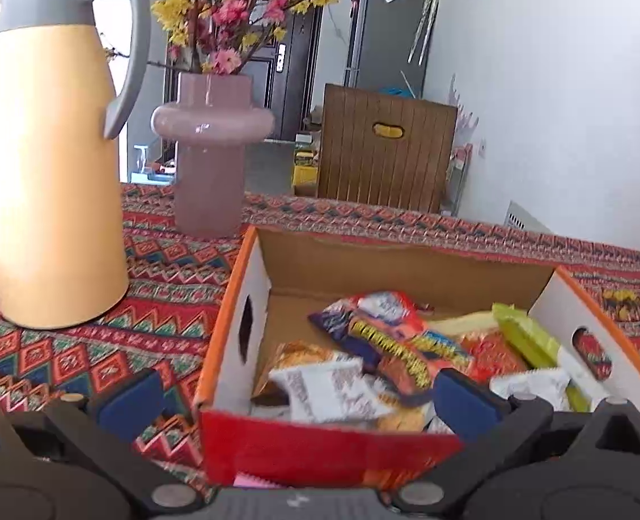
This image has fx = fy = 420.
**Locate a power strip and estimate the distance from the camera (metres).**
not in this picture

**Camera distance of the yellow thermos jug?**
~0.258 m

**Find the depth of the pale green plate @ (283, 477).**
not in frame

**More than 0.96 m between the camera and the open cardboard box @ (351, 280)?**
no

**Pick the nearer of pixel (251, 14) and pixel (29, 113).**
pixel (29, 113)

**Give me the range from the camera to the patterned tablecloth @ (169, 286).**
~0.403 m

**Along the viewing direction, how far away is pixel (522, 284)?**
~0.417 m

